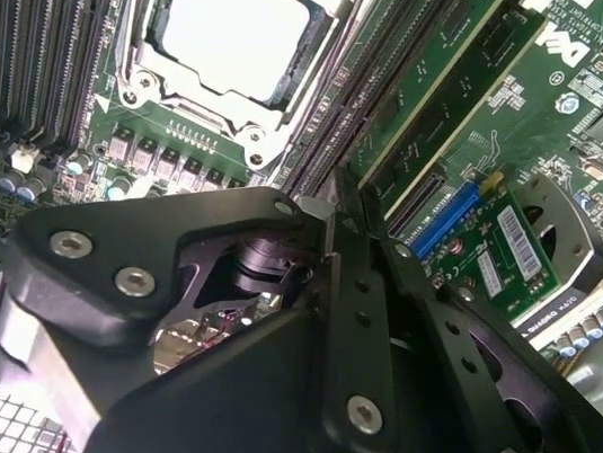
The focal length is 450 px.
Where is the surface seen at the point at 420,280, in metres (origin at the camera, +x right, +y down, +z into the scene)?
(0.032, 0.014, 0.119)

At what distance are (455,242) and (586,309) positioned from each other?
85 mm

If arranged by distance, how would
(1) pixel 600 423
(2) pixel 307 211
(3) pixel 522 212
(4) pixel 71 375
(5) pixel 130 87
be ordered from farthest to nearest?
(5) pixel 130 87 → (3) pixel 522 212 → (2) pixel 307 211 → (1) pixel 600 423 → (4) pixel 71 375

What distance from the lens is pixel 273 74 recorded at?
0.532 feet

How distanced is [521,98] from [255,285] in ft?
0.411

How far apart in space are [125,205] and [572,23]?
0.506ft

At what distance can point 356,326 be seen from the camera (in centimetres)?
8.3

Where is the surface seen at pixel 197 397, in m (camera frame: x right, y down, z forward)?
(-0.015, 0.024, 0.064)

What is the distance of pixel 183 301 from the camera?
98 mm

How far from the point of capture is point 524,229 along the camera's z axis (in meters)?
0.149

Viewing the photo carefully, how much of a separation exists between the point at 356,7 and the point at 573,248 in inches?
4.10

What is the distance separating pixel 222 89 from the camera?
0.551ft

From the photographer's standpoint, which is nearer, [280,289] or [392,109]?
[280,289]

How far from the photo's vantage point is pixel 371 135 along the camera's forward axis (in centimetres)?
17.1

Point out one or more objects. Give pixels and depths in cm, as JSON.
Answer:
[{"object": "CPU socket", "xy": [232, 28], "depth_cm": 15.3}]

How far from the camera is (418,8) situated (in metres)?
0.147

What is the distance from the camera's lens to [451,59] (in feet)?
0.450

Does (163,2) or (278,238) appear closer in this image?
(278,238)
